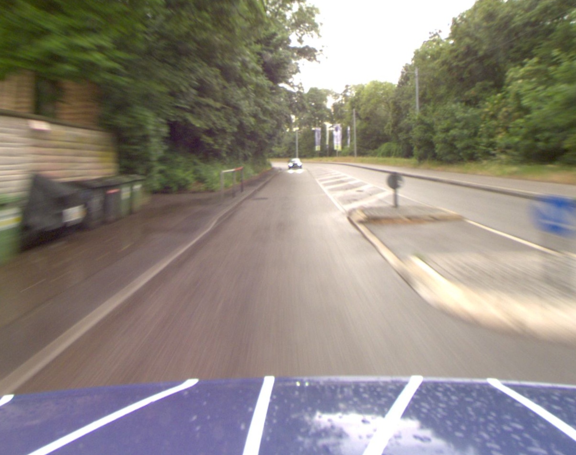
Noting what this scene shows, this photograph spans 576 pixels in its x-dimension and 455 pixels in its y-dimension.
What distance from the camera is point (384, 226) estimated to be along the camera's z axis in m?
9.86

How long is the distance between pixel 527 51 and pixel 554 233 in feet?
91.2

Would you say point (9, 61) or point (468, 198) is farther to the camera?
point (468, 198)

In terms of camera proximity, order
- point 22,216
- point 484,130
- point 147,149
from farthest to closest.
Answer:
point 484,130, point 147,149, point 22,216

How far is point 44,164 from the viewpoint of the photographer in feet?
27.2

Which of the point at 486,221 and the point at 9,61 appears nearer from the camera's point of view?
the point at 9,61

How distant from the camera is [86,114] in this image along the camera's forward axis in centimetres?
1160

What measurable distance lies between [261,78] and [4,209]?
24.2 meters

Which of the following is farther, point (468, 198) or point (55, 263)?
point (468, 198)

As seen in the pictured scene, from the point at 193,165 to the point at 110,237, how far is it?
37.4ft

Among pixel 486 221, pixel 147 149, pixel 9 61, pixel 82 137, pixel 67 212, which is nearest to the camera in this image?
pixel 67 212

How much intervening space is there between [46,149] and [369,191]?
48.9 feet

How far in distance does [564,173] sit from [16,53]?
65.1ft

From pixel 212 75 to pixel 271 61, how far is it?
488 inches

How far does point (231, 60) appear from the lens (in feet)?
76.3

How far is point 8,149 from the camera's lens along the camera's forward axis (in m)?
7.23

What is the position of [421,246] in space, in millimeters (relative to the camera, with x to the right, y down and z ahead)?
(2409, 303, 8210)

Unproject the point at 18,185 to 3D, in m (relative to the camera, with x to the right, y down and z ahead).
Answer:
(-4.79, -0.76, 7.50)

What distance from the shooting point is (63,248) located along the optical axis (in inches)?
326

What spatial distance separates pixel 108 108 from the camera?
34.1 ft

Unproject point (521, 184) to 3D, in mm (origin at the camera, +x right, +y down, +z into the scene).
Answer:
(10431, -2063, 20017)

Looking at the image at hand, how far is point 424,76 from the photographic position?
1702 inches

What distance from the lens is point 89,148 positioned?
10133mm
